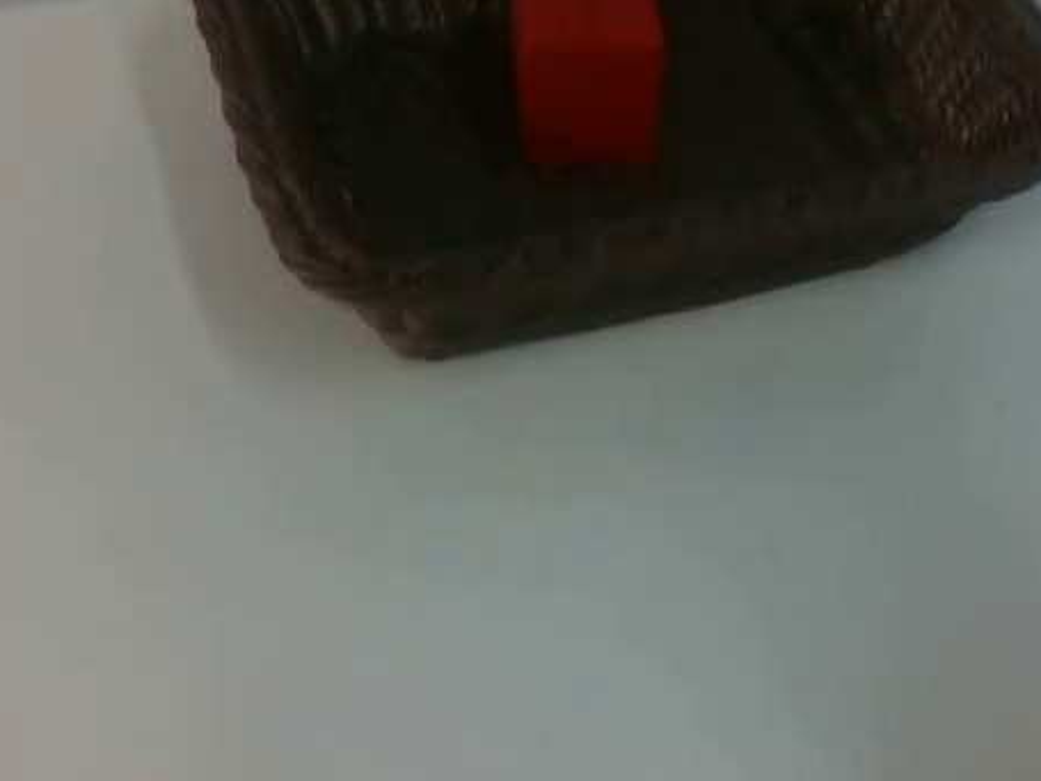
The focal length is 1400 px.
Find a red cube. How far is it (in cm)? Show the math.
Pixel: (589, 56)
Opposite edges: (513, 59), (662, 59)
Size in pixels = 662 − 513 = 149 px
True size ≈ 5.2 cm
Depth = focal length × true size ÷ size in pixels = 1400 × 5.2 ÷ 149 = 48.9 cm
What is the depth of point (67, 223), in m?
0.514
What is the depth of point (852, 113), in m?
0.568
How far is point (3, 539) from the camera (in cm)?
44.6
